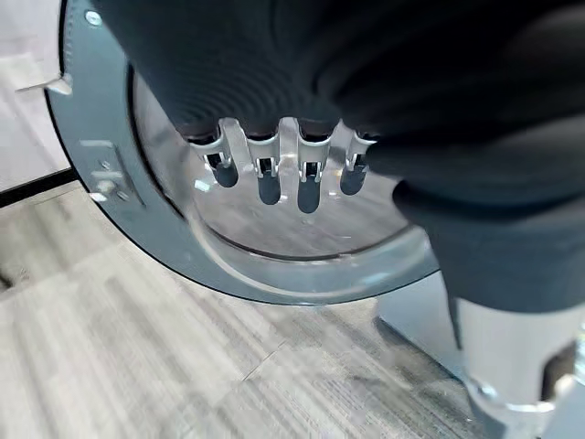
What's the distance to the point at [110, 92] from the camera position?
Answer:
0.162 metres
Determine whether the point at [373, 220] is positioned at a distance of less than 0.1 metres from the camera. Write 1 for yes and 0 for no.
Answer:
0
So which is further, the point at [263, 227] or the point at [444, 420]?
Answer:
the point at [444, 420]
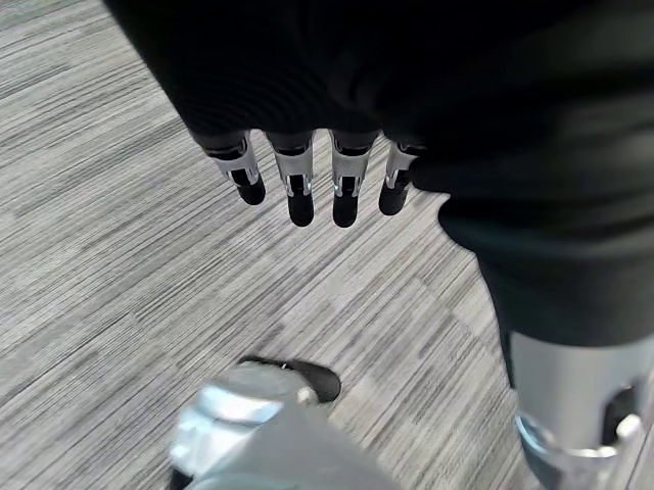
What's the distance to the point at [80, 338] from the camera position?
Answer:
0.490 metres
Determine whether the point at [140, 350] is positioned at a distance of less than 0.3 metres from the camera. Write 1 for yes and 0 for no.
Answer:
0
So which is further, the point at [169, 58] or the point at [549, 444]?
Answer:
the point at [549, 444]
